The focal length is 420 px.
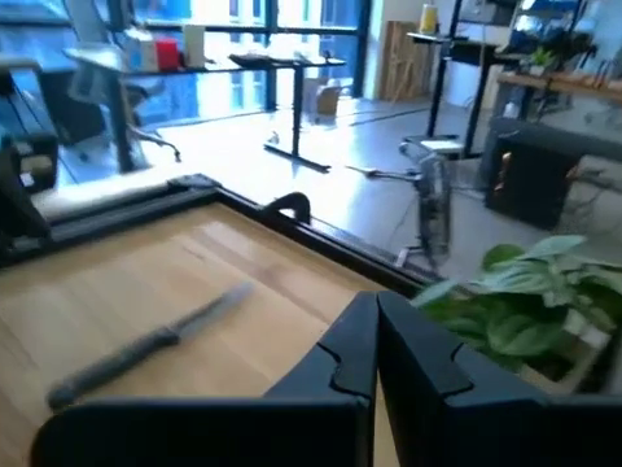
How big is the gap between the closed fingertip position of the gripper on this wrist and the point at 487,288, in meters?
0.21

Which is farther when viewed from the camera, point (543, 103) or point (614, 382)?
point (543, 103)

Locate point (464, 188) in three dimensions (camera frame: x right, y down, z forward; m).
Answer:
(1.164, -0.338, 3.095)

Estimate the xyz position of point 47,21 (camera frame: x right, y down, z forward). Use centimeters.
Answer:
(-179.4, -144.6, 297.5)

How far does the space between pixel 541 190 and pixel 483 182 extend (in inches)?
16.43

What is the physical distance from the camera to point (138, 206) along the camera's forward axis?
1.985ft

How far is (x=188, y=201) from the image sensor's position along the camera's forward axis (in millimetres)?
629

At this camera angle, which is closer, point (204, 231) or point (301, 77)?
point (204, 231)

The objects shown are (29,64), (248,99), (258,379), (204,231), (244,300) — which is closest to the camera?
(258,379)

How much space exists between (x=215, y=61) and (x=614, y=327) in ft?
8.20

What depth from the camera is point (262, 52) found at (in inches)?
108.62

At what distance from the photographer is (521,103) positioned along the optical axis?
2798 millimetres

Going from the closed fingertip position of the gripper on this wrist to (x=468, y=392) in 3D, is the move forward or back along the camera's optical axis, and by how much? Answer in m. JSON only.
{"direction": "back", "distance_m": 0.052}

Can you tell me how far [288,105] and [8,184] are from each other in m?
4.30

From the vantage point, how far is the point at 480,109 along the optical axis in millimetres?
3255

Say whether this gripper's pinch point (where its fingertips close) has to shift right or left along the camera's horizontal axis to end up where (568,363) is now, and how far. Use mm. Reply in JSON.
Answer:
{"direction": "right", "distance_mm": 153}

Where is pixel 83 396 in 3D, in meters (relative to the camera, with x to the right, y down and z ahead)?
(-0.176, 0.126, 0.336)

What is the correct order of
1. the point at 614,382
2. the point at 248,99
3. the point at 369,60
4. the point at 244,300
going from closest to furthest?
the point at 614,382, the point at 244,300, the point at 248,99, the point at 369,60

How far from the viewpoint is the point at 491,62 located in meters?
2.89

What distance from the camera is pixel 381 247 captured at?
226.6cm

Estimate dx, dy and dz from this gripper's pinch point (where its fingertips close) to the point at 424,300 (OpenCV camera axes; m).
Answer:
(0.075, 0.036, 0.231)

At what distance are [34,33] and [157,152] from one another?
3.501ft

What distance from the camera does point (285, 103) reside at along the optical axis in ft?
14.35

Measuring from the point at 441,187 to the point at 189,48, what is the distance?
145.2 cm

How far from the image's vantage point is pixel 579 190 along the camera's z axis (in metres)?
2.72

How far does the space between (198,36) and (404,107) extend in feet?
11.08

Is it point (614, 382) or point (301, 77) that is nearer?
point (614, 382)
